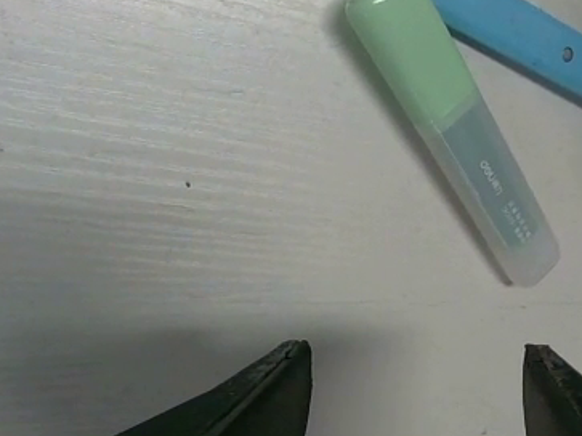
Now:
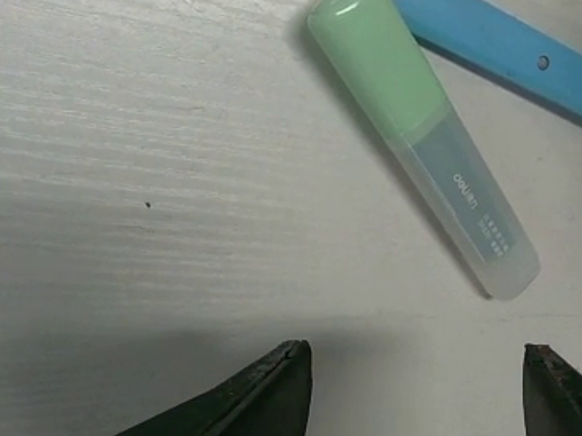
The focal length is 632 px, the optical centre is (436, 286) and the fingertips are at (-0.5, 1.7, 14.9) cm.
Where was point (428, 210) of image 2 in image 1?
[453, 197]
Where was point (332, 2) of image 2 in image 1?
out of view
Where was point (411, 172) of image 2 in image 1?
[439, 158]
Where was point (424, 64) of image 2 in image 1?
[455, 53]
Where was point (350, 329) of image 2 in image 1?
[366, 317]
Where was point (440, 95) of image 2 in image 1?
[469, 84]
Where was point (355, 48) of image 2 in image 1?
[390, 36]
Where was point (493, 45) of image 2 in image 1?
[520, 36]
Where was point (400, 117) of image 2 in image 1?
[431, 104]
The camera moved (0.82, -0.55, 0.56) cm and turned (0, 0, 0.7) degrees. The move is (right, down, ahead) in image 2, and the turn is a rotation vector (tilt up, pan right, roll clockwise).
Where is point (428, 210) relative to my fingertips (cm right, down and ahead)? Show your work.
Same point in image 1: (453, 197)
Lens distortion: small
Without the rotation = (453, 197) rotated by (0, 0, -0.7) degrees = (452, 197)
Disparity in x = 452 − 428 = 24 px
Pixels from centre = 452 − 436 = 16 px
Depth = (focal length × move right − pixels from centre × move ahead) ÷ disparity = (632 × 0.82 − 16 × 0.56) ÷ 24 = (518.24 − 8.96) ÷ 24 = 509.28 ÷ 24 = 21.2 cm
Right of the camera = (x − centre x) × depth ÷ focal length = (428 − 436) × 21.2 ÷ 632 = -0.3 cm
Down from the camera = (y − centre y) × depth ÷ focal length = (210 − 286) × 21.2 ÷ 632 = -2.5 cm
From the fingertips = (right, down, depth) − fingertips = (-0.3, -2.5, 21.2) − (-0.5, 1.7, 14.9) = (0.2, -4.2, 6.3) cm
Would closing now pinch that exact spot? no
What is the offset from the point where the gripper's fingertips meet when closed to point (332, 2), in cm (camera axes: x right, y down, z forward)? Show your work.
Same point in image 1: out of view, so can't triangulate
Depth ≈ 16.6 cm
Right of the camera = (x − centre x) × depth ÷ focal length = (332 − 436) × 16.6 ÷ 632 = -2.7 cm
Down from the camera = (y − centre y) × depth ÷ focal length = (2 − 286) × 16.6 ÷ 632 = -7.5 cm
From the fingertips = (right, down, depth) − fingertips = (-2.7, -7.5, 16.6) − (-0.5, 1.7, 14.9) = (-2.2, -9.2, 1.7) cm
Would closing now pinch that exact spot? no
